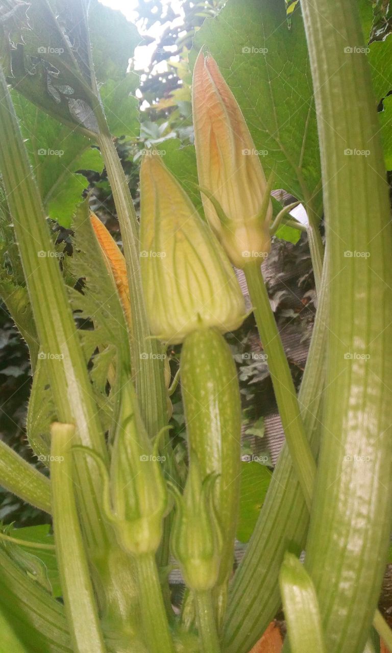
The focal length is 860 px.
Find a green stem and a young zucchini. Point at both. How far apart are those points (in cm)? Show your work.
Green stem: pixel (140, 324), depth ≈ 43.1 cm
Young zucchini: pixel (214, 424), depth ≈ 39.5 cm
Difference in the image plane ≈ 5.9 cm
Depth difference = 43.1 - 39.5 = 3.6 cm
Straight-line distance = sqrt(difference in the image plane^2 + depth difference^2) = sqrt(5.9^2 + 3.6^2) = 6.9 cm
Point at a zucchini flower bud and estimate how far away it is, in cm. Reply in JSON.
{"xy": [229, 168], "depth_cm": 40.7}
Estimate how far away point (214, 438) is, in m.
0.393
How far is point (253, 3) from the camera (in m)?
0.498
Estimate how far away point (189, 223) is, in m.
0.392
